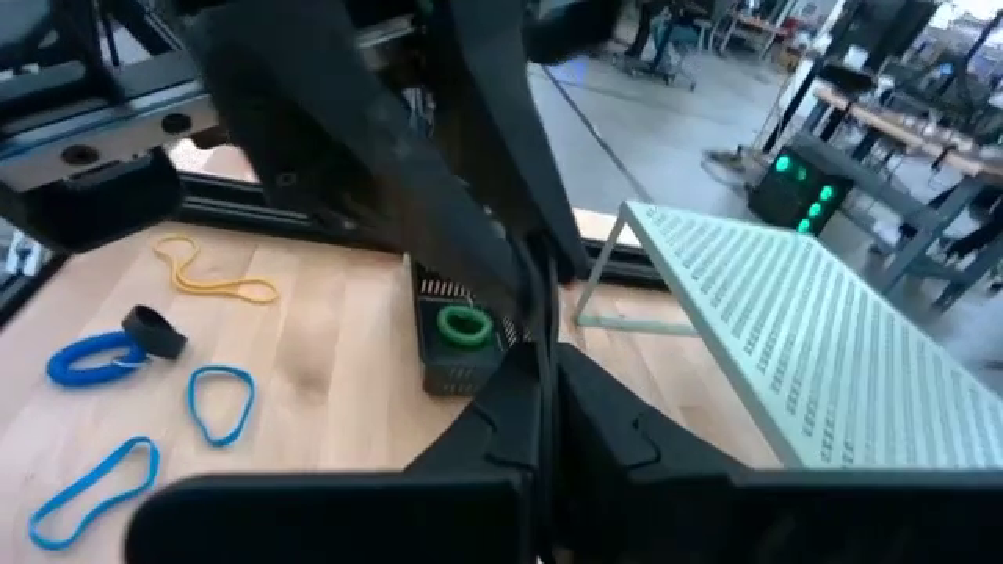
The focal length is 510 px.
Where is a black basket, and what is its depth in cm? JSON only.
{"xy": [461, 367], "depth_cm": 40.8}
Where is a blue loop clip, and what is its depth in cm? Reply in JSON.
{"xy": [217, 441], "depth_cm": 34.7}
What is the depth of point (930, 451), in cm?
30.2
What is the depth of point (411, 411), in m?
0.41
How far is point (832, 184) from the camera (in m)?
3.08
